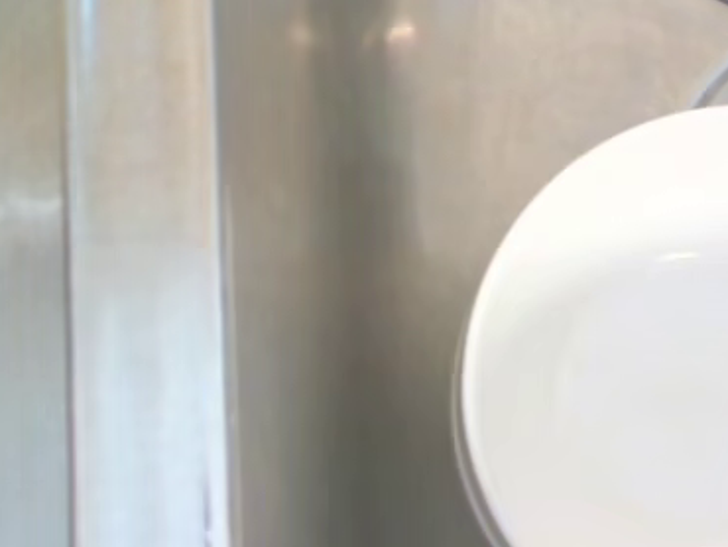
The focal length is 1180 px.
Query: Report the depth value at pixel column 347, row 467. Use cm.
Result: Approx. 40.9 cm.
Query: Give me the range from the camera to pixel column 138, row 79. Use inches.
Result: Approx. 9.4 in.
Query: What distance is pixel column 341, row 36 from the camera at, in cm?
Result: Approx. 43.2 cm.
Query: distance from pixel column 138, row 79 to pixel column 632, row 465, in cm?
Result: Approx. 18.3 cm.
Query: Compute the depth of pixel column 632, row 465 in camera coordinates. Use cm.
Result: Approx. 33.7 cm.
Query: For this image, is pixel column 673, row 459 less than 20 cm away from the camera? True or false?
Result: False.
